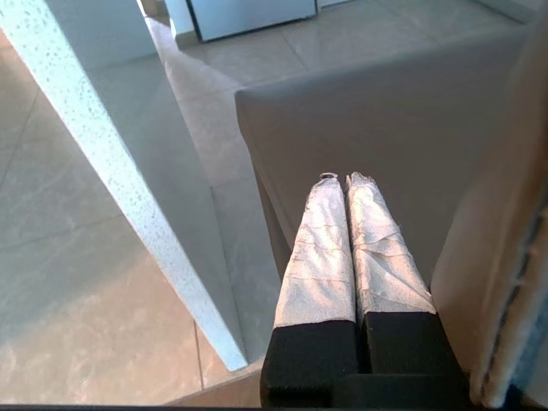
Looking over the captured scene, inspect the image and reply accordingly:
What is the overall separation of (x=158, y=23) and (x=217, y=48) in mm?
572

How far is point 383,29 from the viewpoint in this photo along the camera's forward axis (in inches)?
78.38

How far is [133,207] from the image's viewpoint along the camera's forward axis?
506 mm

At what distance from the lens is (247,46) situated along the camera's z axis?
6.840 ft

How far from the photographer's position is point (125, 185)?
48.2 cm

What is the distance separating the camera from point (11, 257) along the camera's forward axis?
1230 mm

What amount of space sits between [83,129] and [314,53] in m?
1.684

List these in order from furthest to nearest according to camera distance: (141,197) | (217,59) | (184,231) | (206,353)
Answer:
(217,59) > (206,353) > (184,231) > (141,197)

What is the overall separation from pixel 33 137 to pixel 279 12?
4.430ft

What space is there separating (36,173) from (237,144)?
0.768 m

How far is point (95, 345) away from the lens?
0.960m

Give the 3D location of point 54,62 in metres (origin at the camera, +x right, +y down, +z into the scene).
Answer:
(-0.202, -0.133, 0.378)

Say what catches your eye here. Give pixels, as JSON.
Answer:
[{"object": "seat", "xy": [379, 122]}]

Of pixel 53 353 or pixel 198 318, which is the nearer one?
pixel 198 318

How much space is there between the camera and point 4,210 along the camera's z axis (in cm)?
140.6

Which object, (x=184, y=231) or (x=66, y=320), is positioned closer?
(x=184, y=231)

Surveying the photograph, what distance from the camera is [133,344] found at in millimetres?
944

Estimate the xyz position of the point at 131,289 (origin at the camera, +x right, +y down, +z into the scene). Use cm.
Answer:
(-37.8, 22.3, 106.8)
